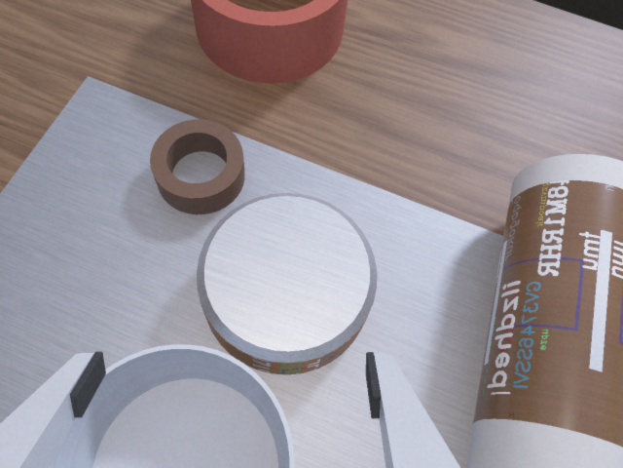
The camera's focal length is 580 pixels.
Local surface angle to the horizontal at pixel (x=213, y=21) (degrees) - 90°
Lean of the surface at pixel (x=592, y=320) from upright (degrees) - 84°
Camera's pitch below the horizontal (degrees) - 65°
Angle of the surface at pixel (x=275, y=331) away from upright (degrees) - 90°
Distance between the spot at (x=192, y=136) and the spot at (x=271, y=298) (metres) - 0.111 m
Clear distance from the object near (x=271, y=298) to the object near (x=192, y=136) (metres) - 0.018 m
